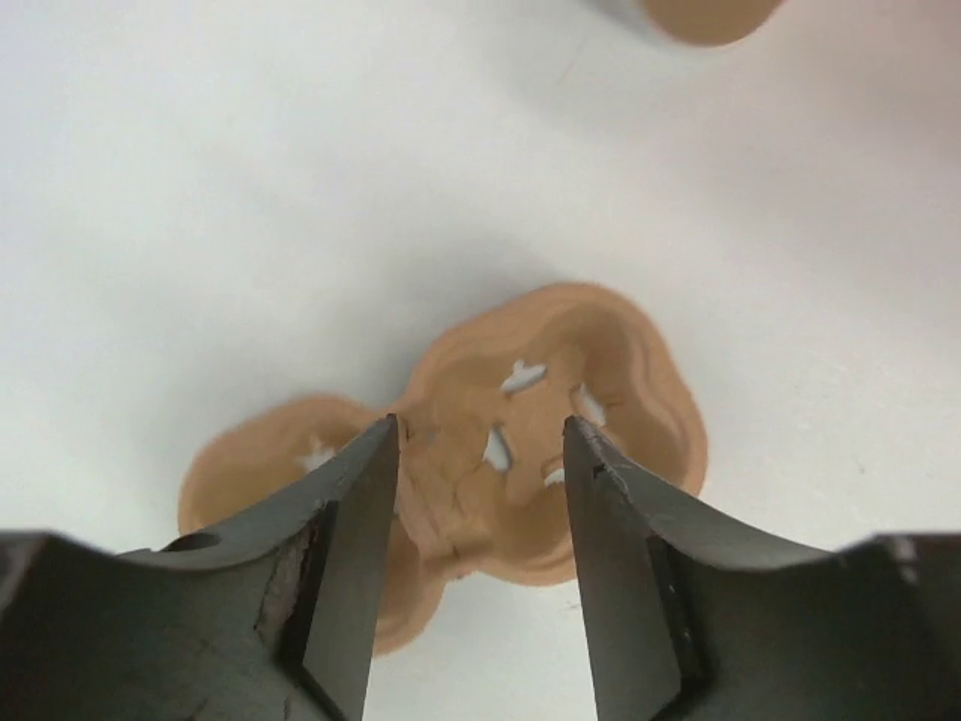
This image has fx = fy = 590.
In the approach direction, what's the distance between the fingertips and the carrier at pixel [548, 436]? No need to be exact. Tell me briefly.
The carrier at pixel [548, 436] is 0.06 m ahead.
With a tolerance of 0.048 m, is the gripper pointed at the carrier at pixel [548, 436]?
no
